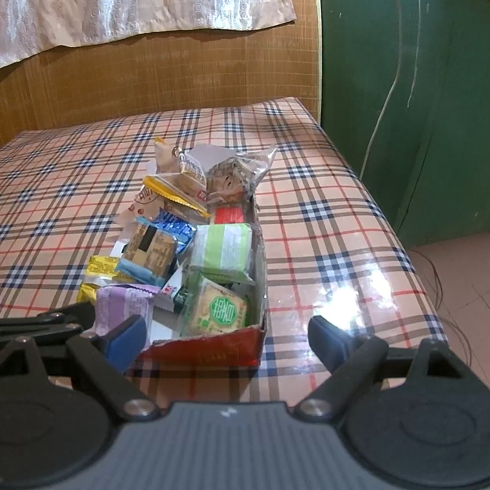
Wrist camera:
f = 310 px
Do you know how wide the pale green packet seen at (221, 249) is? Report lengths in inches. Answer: 2.1 in
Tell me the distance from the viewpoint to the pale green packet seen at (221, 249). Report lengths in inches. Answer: 10.5 in
